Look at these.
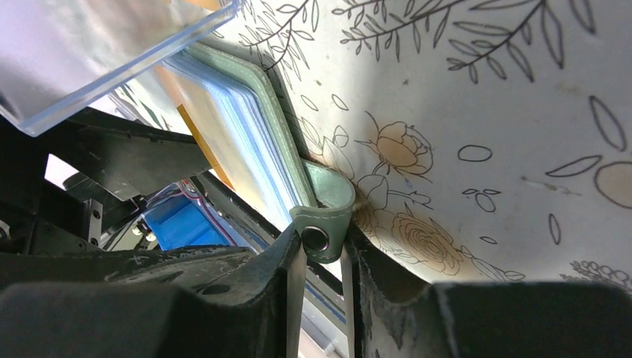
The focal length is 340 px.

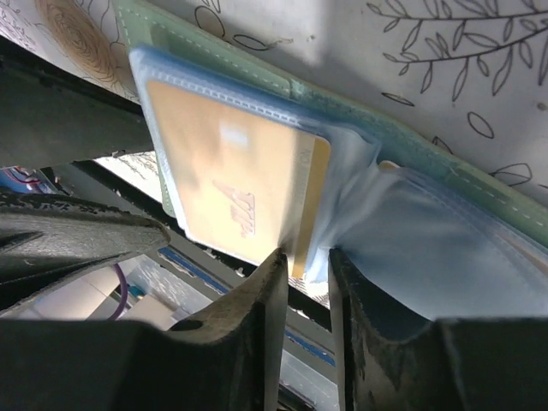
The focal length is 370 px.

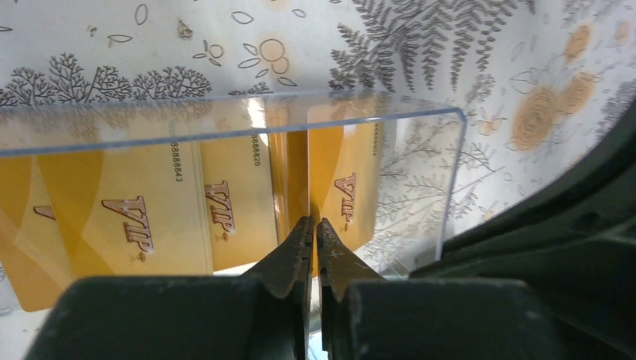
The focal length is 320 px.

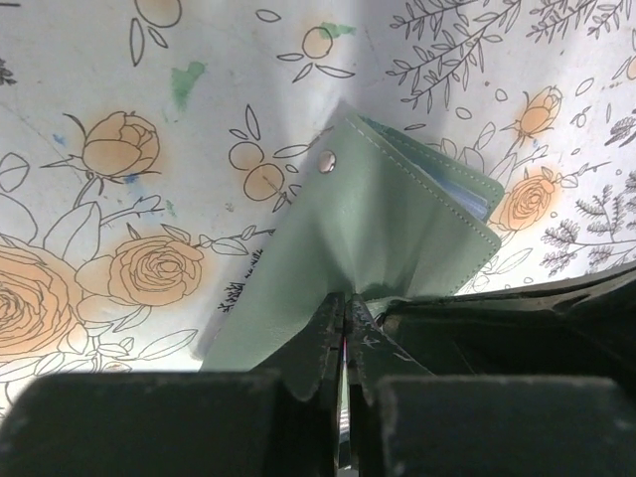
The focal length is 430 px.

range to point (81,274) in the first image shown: 0.126 meters
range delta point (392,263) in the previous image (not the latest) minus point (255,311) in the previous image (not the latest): 0.198 meters
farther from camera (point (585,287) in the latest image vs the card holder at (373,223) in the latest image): The card holder at (373,223) in the latest image
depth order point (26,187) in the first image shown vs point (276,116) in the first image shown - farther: Point (26,187) in the first image shown
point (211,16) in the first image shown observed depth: 0.094 meters
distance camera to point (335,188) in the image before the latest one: 0.157 meters
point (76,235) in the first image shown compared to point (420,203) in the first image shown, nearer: Point (420,203) in the first image shown
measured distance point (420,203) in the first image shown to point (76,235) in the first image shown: 0.186 meters
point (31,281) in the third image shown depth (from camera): 0.133 meters
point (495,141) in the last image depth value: 0.153 meters
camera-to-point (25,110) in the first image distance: 0.071 meters
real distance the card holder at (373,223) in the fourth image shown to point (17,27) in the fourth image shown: 0.100 meters
